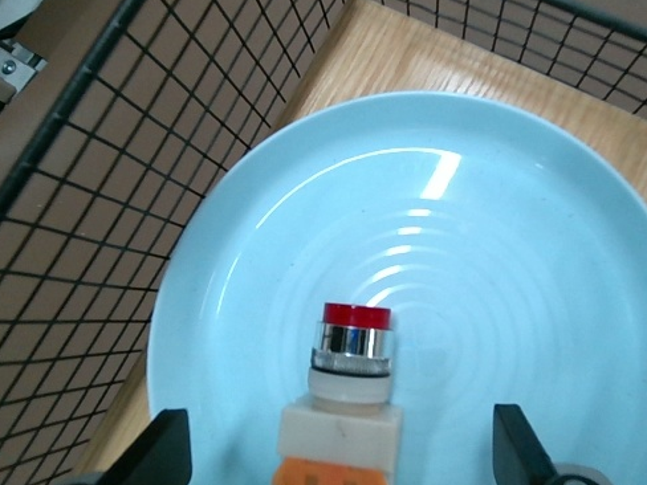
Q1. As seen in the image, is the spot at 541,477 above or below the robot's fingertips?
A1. below

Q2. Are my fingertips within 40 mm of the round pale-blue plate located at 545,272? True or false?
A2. false

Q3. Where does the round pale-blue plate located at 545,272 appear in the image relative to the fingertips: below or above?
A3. above

